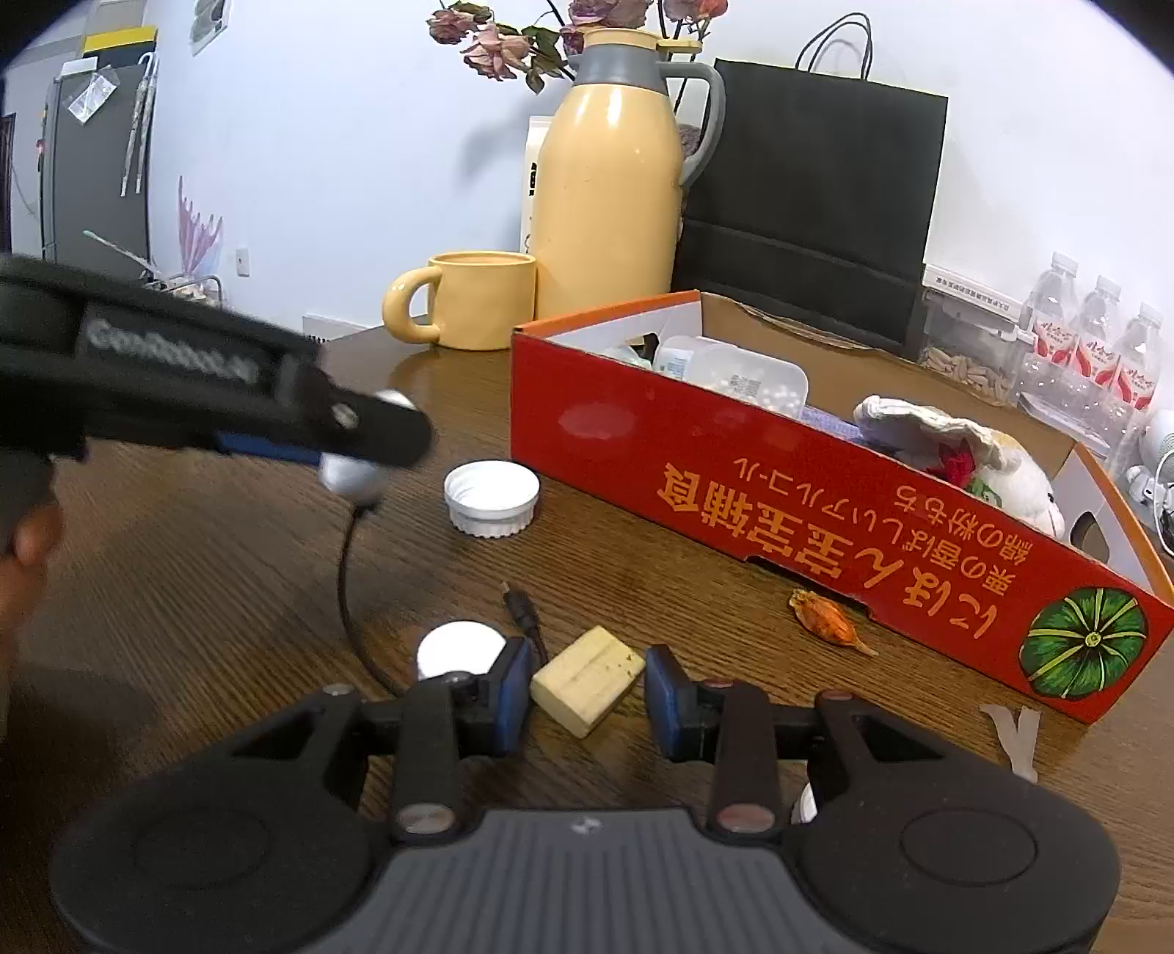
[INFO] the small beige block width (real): 30 mm
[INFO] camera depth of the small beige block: 152 mm
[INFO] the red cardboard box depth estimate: 181 mm
